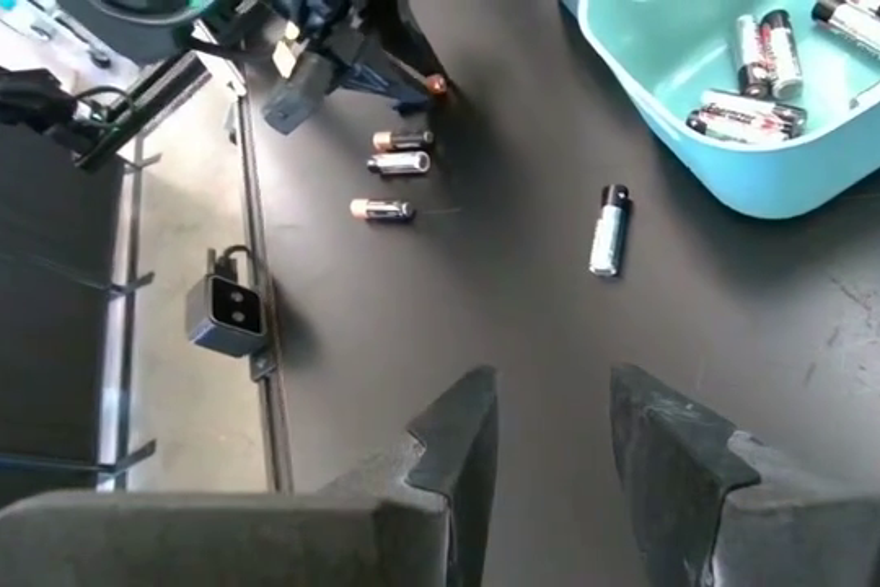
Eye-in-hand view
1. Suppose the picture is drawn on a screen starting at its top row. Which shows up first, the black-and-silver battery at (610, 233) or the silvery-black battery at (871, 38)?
the silvery-black battery
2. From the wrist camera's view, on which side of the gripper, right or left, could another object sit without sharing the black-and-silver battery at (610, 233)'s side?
left
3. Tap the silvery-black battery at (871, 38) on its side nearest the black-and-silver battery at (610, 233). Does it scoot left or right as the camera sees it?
right
